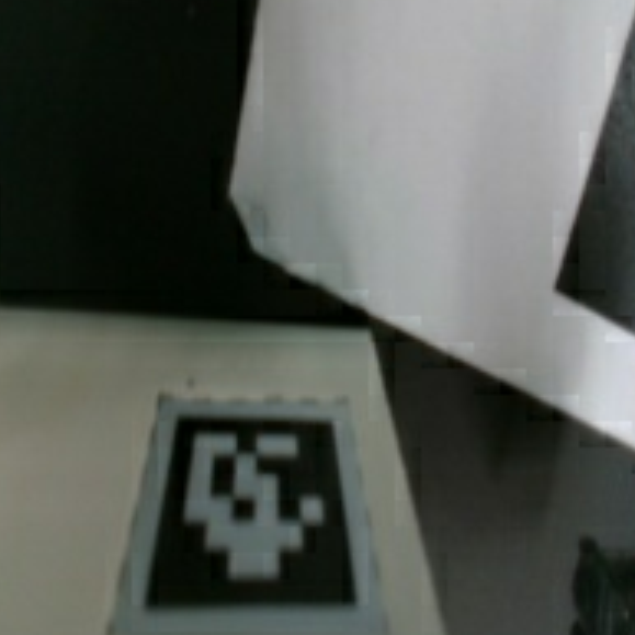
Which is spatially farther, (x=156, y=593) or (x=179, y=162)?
(x=179, y=162)

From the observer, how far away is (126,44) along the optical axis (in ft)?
0.244

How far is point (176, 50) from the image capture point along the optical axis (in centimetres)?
7.5

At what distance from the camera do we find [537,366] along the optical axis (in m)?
0.091

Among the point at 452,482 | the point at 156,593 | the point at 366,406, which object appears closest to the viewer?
the point at 156,593

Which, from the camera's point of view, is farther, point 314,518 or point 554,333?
point 554,333

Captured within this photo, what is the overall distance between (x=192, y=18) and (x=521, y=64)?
1.94 inches

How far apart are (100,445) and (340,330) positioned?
0.038 meters

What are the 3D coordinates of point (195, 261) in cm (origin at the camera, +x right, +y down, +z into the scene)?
(-1.9, -0.5, 8.2)

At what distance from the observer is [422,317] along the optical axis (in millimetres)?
87

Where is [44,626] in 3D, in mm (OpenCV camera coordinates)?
(-25, 16, 48)

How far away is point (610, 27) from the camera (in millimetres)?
79

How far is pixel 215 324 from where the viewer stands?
8.4 centimetres

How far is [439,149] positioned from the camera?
81 mm

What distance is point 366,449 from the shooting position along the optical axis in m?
0.068

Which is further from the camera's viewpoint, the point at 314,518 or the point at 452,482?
the point at 452,482

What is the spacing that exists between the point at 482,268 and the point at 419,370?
0.014 metres

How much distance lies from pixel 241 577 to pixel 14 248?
5.1cm

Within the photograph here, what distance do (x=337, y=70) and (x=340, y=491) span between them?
0.117ft

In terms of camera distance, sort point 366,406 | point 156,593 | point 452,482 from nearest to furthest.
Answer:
1. point 156,593
2. point 366,406
3. point 452,482

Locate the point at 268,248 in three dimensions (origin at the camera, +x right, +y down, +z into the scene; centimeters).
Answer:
(-0.8, -0.6, 8.2)

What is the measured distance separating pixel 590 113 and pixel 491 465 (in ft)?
0.124

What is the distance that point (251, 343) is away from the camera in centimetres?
8.1
